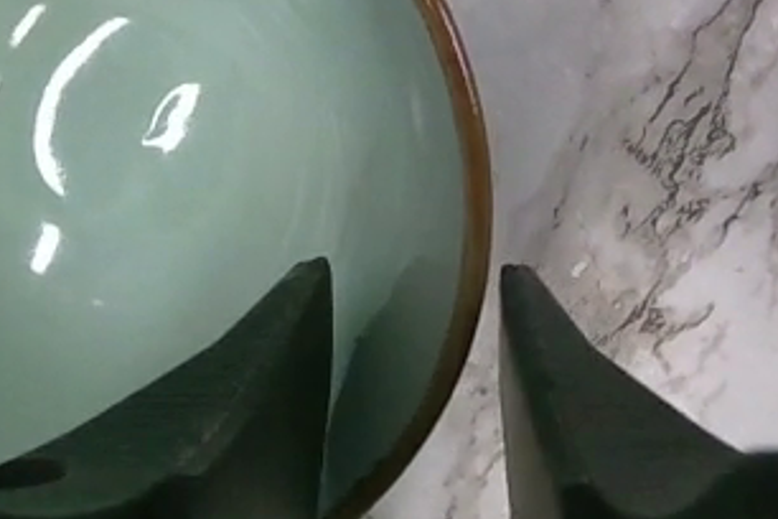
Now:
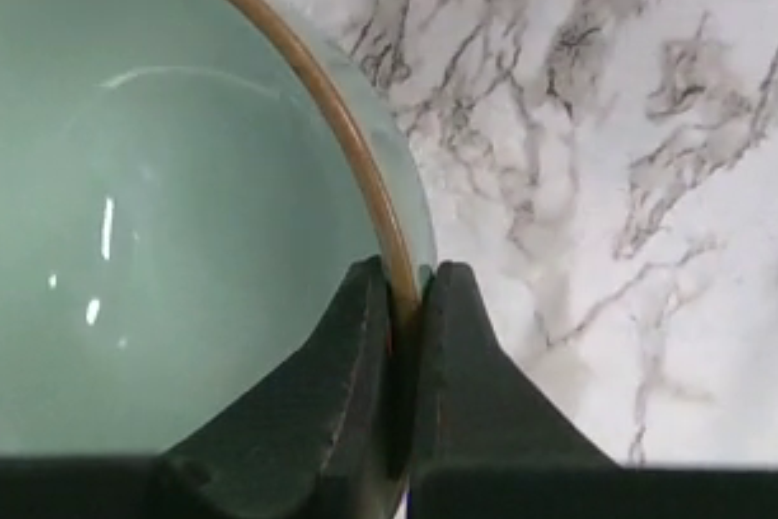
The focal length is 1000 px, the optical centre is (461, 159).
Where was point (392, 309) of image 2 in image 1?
on the gripper
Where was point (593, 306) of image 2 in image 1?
out of view
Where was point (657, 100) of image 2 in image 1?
out of view
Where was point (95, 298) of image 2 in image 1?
out of view
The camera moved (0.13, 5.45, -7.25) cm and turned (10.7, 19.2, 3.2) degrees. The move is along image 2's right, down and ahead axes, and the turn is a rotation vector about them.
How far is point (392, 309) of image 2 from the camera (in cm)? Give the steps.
Match in image 1: it moves with the camera, so can't triangulate
Depth ~ 12.8 cm
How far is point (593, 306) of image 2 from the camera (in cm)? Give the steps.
Match in image 1: out of view, so can't triangulate
Depth ~ 28.3 cm
